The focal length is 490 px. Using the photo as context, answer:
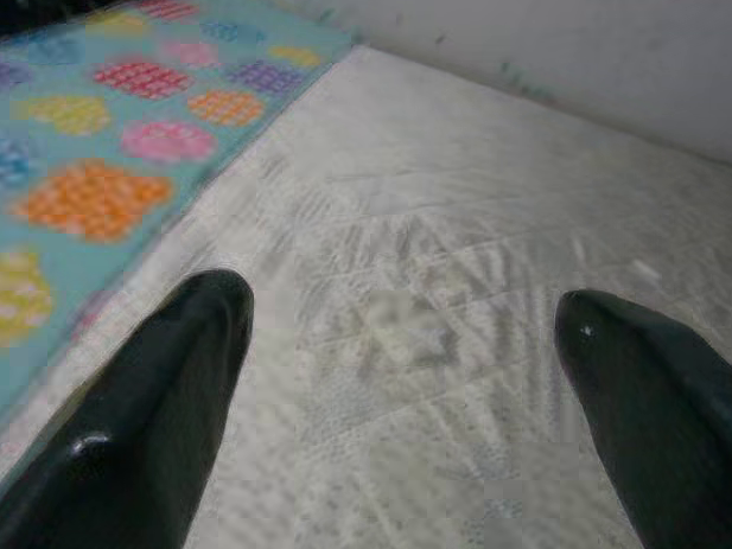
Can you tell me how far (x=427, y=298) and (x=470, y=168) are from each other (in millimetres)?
376

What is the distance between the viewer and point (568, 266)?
0.704 m

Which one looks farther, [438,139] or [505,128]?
[505,128]

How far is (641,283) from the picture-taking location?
2.351 ft

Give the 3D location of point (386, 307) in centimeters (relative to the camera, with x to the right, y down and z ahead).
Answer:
(2.4, 3.8, 55.4)

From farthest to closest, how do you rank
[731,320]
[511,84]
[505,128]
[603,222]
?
[511,84] > [505,128] > [603,222] > [731,320]

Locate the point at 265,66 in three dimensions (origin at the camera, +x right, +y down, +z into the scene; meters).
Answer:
(-0.205, -0.424, 0.984)

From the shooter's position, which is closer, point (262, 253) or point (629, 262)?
point (262, 253)

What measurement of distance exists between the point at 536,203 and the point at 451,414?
0.495m

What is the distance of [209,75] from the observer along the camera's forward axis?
2.954 feet

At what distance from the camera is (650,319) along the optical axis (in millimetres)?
78

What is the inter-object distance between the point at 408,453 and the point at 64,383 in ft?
0.974

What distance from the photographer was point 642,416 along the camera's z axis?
73 millimetres

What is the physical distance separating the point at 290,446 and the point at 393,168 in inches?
20.45

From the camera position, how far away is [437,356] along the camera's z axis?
0.516 metres

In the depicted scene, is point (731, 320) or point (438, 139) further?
point (438, 139)

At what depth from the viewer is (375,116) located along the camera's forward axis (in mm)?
938

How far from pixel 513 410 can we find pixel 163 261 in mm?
404

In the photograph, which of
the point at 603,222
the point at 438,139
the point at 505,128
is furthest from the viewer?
the point at 505,128

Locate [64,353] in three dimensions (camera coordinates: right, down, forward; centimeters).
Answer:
(-26.2, 6.9, 42.4)

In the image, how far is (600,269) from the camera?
71.9cm

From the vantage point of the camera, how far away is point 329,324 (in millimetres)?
518

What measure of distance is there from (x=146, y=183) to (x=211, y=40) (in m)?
0.547
